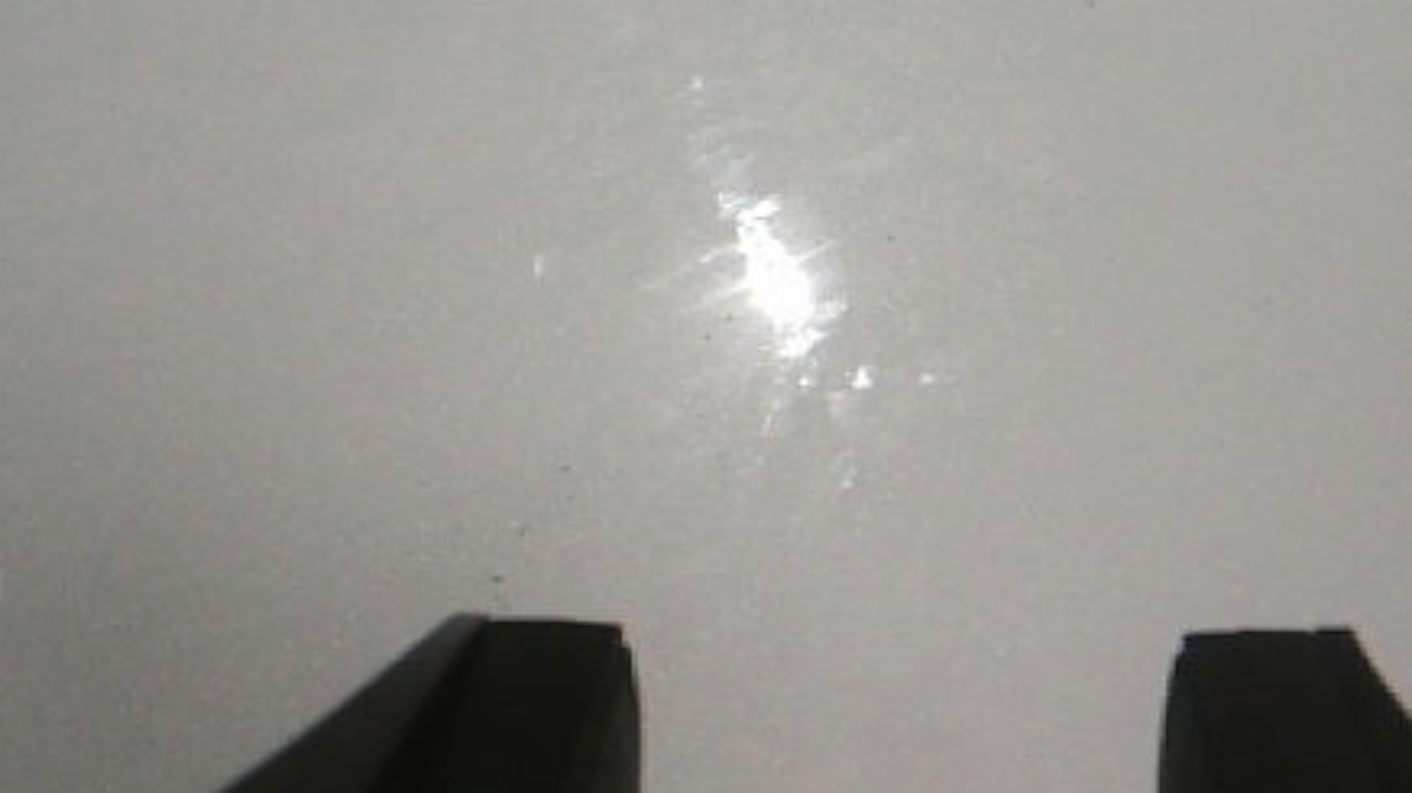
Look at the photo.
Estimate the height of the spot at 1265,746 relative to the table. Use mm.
237
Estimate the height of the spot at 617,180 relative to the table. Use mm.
0
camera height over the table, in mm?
337
